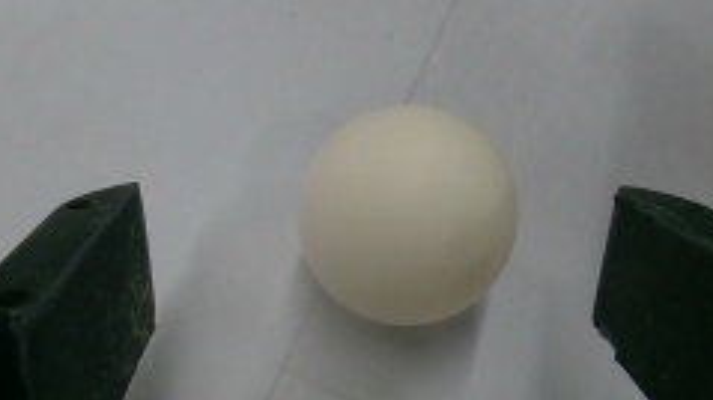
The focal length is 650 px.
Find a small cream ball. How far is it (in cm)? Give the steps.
Location: (410, 213)
Endpoints: (408, 105), (408, 323)
Span in the image = 323 − 105 = 218 px
Physical span ≈ 3.7 cm
Depth = focal length × physical span / span in the image = 650 × 3.7 / 218 = 11.0 cm
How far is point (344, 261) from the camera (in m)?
0.110
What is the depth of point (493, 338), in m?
0.137
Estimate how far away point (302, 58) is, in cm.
16.2
